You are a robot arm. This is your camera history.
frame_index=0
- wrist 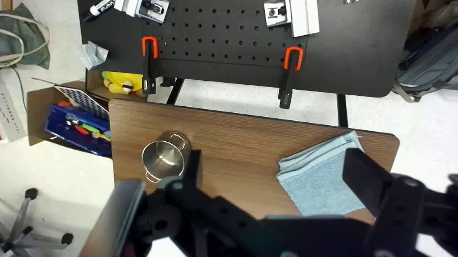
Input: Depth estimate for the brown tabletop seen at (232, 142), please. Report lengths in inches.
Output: Relative to the camera, the brown tabletop seen at (232, 142) sits at a depth of 23.2 in.
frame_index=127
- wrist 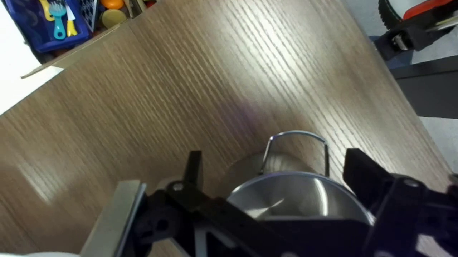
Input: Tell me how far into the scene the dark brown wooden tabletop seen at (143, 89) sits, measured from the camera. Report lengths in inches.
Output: The dark brown wooden tabletop seen at (143, 89) has a depth from the camera of 7.6 in.
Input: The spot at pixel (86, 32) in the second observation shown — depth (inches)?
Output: The spot at pixel (86, 32) in the second observation shown sits 27.3 in from the camera.
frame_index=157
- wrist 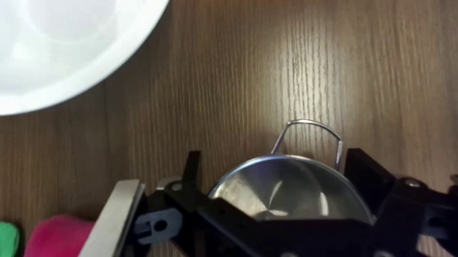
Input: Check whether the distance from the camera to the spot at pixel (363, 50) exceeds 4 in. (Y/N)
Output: Y
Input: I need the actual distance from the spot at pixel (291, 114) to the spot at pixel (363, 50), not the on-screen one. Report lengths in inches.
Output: The 3D distance between the spot at pixel (291, 114) and the spot at pixel (363, 50) comes to 3.0 in.
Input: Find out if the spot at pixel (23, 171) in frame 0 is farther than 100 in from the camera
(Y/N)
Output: N
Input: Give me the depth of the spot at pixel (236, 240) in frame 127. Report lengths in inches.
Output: The spot at pixel (236, 240) in frame 127 sits 3.0 in from the camera.
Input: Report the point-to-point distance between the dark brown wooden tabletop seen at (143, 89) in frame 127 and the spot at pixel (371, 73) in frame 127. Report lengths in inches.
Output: The distance from the dark brown wooden tabletop seen at (143, 89) in frame 127 to the spot at pixel (371, 73) in frame 127 is 6.6 in.
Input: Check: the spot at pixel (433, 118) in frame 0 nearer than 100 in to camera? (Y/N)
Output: Y
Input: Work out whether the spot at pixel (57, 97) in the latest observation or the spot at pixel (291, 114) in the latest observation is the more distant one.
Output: Of the two, the spot at pixel (57, 97) in the latest observation and the spot at pixel (291, 114) in the latest observation, the farther is the spot at pixel (291, 114) in the latest observation.
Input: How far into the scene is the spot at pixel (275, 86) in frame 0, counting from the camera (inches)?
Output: The spot at pixel (275, 86) in frame 0 has a depth from the camera of 19.8 in.
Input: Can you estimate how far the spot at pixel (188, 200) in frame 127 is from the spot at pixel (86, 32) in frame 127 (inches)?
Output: The 3D distance between the spot at pixel (86, 32) in frame 127 and the spot at pixel (188, 200) in frame 127 comes to 29.5 in.
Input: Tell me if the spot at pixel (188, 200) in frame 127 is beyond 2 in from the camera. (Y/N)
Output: Y
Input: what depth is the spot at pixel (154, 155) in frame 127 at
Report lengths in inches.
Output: The depth of the spot at pixel (154, 155) in frame 127 is 7.9 in.
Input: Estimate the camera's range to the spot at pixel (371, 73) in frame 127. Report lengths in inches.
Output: The spot at pixel (371, 73) in frame 127 appears at a camera distance of 7.6 in.
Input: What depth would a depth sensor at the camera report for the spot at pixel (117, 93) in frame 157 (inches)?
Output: The z-distance from the camera to the spot at pixel (117, 93) in frame 157 is 8.5 in.
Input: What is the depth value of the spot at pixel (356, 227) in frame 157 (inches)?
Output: Along the camera's viewing axis, the spot at pixel (356, 227) in frame 157 is 3.6 in out.
